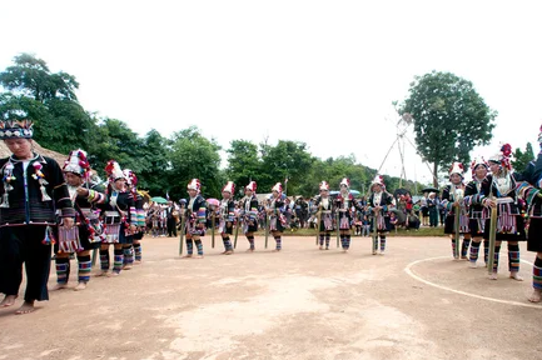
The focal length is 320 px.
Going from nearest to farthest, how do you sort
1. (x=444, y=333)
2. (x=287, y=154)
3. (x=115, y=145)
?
(x=444, y=333), (x=115, y=145), (x=287, y=154)

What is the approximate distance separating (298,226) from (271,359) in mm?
20669

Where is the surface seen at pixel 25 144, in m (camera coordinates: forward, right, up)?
(4.57, -3.14, 0.43)

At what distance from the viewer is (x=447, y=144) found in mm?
25835

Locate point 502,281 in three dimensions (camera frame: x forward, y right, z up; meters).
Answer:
(4.98, 3.97, -1.75)

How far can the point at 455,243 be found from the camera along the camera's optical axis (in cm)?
758

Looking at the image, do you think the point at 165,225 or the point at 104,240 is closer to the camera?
the point at 104,240

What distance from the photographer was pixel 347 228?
34.0 feet

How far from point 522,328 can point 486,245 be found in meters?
4.00

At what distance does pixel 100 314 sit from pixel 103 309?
244mm

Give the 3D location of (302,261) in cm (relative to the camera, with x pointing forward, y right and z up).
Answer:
(782, 80, -207)

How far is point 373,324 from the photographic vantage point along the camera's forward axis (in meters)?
3.13

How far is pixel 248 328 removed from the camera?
319 centimetres

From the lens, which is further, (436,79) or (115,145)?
(115,145)

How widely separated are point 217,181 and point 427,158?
28674 mm

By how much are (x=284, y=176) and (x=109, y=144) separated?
21326 millimetres

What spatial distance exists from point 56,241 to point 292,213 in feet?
53.2

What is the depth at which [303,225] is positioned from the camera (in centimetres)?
2251

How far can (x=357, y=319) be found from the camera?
3.31m

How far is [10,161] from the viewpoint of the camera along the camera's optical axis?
4613mm

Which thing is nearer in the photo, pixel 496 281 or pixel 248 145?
pixel 496 281

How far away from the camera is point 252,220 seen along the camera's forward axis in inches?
450

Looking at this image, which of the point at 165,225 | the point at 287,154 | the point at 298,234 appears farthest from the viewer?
the point at 287,154
